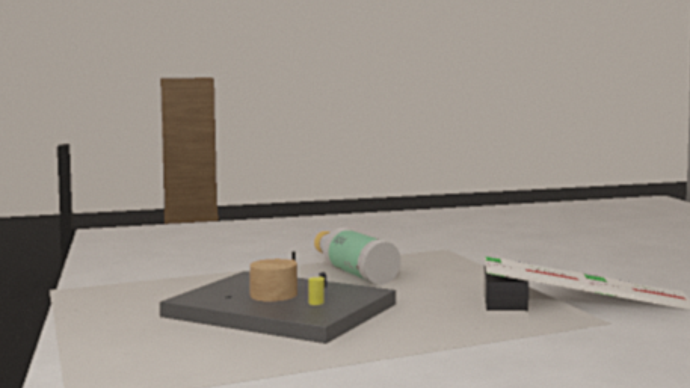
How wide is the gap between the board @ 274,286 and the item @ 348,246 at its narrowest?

5 cm.

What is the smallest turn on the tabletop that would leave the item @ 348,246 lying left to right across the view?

60°.

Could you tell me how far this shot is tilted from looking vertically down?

81°.

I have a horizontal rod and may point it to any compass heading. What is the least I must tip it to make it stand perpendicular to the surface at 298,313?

90°.

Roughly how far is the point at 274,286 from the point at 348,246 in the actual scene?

17 cm.

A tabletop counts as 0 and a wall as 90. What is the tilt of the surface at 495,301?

90°.

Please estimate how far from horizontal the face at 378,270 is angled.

90°.

